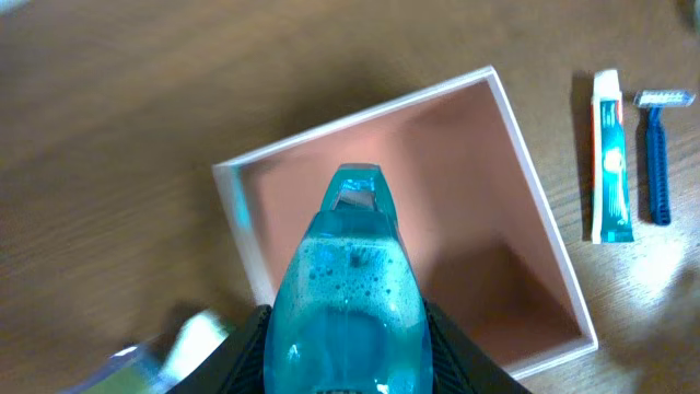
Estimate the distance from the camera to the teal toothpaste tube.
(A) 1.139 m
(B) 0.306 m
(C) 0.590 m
(B) 0.306 m
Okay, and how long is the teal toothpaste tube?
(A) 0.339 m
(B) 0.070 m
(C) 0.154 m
(C) 0.154 m
